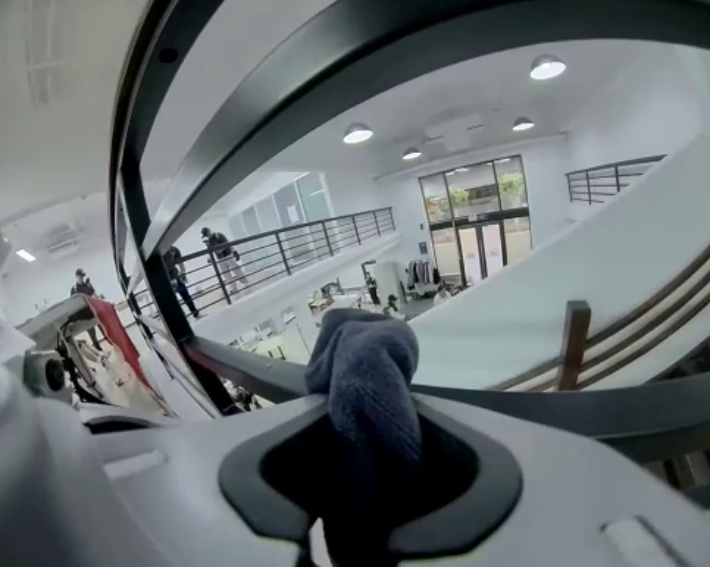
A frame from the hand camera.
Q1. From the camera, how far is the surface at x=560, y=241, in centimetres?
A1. ~103.9 centimetres

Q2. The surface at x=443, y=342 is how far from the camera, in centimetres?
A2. ~177.2 centimetres

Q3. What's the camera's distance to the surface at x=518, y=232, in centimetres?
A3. ~592.6 centimetres

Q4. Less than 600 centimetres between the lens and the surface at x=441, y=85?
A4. yes

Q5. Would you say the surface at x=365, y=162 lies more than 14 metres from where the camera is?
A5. no

